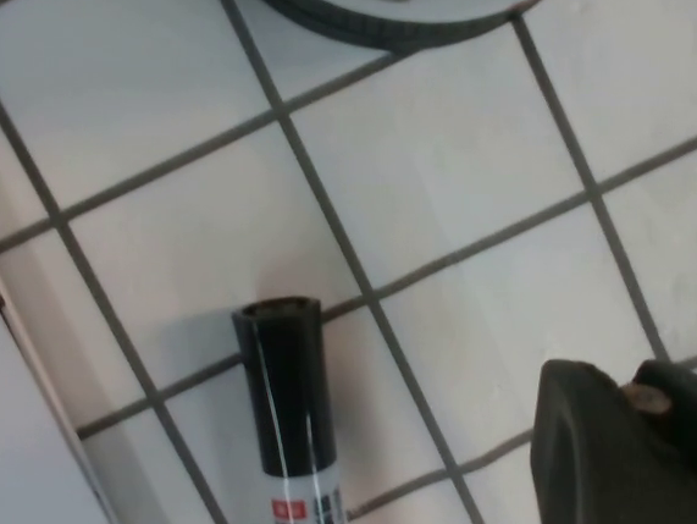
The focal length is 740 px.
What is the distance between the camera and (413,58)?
0.140 m

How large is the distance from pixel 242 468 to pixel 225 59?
0.080m

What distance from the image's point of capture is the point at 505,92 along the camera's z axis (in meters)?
0.141

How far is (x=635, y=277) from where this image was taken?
14.6cm

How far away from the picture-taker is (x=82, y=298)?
5.62 inches

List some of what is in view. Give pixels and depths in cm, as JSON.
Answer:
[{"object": "black-capped marker", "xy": [289, 401], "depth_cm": 13.2}]

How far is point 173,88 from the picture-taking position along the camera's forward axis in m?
0.139

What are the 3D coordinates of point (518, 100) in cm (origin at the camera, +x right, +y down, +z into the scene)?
(3.2, -3.1, 14.1)

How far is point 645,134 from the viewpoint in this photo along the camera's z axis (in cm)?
14.3

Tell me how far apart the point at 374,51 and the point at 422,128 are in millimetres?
17

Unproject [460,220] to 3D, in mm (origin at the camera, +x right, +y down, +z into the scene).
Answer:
(22, -8, 144)

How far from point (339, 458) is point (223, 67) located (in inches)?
3.13

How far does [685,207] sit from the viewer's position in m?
0.145

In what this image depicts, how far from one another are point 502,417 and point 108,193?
89 millimetres

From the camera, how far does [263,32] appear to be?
0.138 metres
